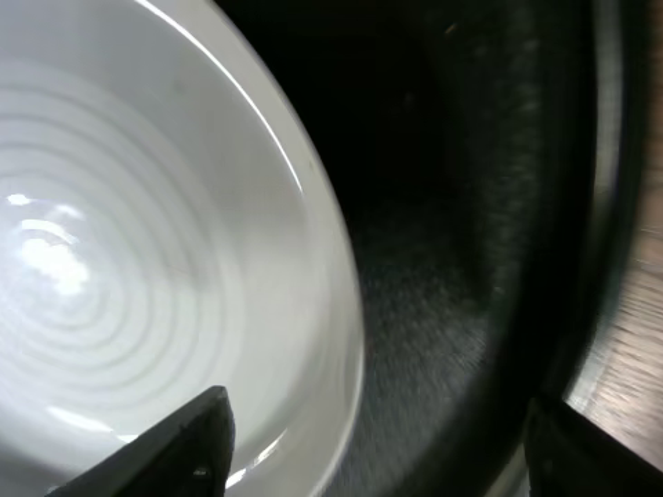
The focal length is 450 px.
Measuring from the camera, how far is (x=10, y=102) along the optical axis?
0.408ft

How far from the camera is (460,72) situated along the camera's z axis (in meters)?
0.097

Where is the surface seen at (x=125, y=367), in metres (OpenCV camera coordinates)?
(-0.064, 0.038, 0.147)

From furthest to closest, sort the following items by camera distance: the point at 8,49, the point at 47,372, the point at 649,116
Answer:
1. the point at 47,372
2. the point at 8,49
3. the point at 649,116

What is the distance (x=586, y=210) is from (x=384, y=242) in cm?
4.8

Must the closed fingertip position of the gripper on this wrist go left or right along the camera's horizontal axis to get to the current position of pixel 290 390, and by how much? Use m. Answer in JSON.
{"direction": "left", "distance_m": 0.020}

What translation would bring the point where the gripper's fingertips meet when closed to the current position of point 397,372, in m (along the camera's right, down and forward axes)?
(0.010, 0.000, 0.031)

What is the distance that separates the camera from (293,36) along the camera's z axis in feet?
0.338

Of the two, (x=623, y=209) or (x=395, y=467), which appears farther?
(x=395, y=467)

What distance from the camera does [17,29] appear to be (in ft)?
0.385

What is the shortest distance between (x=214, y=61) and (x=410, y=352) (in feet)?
0.293

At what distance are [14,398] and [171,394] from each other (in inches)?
2.35

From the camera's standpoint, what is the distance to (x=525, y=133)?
0.097 metres

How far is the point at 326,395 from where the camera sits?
0.133 metres

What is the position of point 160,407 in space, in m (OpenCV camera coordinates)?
(-0.054, 0.051, 0.149)

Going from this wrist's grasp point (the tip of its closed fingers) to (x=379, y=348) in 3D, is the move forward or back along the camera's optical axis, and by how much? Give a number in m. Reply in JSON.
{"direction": "forward", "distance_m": 0.029}

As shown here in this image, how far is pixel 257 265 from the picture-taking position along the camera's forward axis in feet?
0.407

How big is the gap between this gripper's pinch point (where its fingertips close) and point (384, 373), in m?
0.032

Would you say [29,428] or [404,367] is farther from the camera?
[29,428]

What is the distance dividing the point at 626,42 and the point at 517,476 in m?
0.119

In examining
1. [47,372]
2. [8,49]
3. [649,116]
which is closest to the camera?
[649,116]

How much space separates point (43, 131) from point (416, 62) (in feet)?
0.325

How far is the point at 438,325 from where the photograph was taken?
11.7 centimetres

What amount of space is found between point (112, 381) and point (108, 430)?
0.83 inches

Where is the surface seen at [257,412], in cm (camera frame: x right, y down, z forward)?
(-2.2, 5.1, 14.1)

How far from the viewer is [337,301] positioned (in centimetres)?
12.2

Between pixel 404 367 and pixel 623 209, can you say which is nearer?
pixel 623 209
